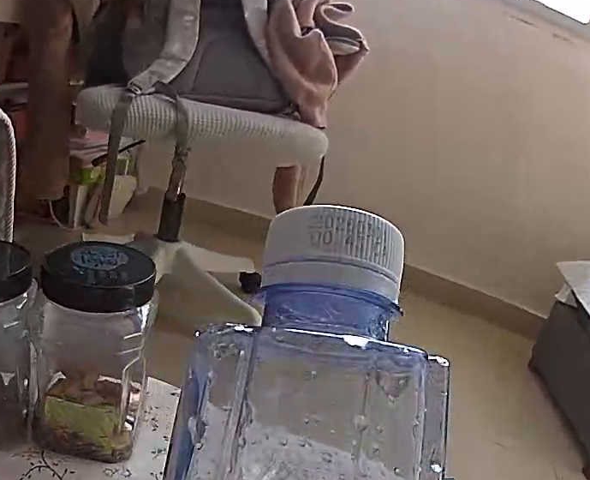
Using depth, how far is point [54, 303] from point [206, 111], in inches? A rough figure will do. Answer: Approximately 23 inches
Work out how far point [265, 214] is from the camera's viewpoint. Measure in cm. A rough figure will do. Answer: Approximately 187 centimeters
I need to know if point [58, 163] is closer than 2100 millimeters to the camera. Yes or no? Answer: Yes
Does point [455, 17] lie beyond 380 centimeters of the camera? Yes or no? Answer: No
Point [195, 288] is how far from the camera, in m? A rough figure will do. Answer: Approximately 1.19 meters
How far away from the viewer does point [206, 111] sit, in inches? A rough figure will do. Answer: Approximately 35 inches
